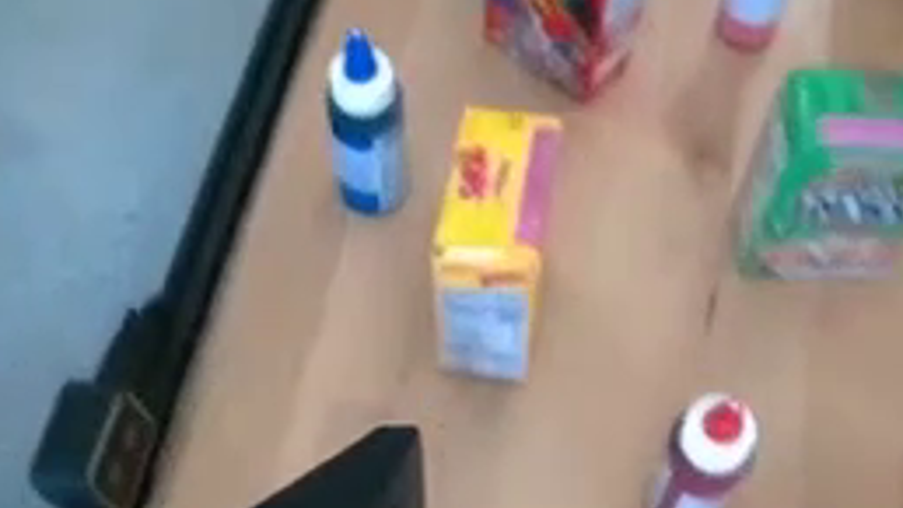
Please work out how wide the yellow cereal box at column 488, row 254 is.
Close to 4.1 cm.

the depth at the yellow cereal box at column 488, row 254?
Estimated at 43.0 cm.

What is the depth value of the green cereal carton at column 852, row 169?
Roughly 48.5 cm from the viewpoint.

